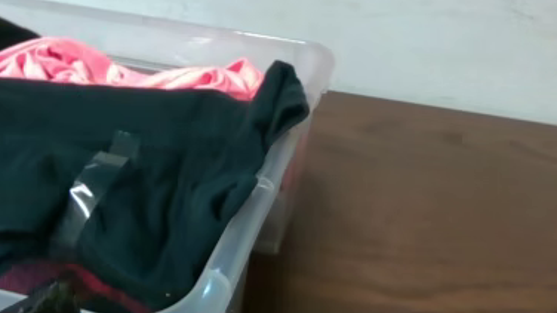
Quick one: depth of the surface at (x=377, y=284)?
338 millimeters
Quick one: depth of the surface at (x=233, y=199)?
183 millimeters
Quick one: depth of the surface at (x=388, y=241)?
377 millimeters
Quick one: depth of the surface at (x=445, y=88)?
585 millimeters
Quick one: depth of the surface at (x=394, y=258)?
361 millimeters
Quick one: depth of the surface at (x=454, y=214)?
412 millimeters
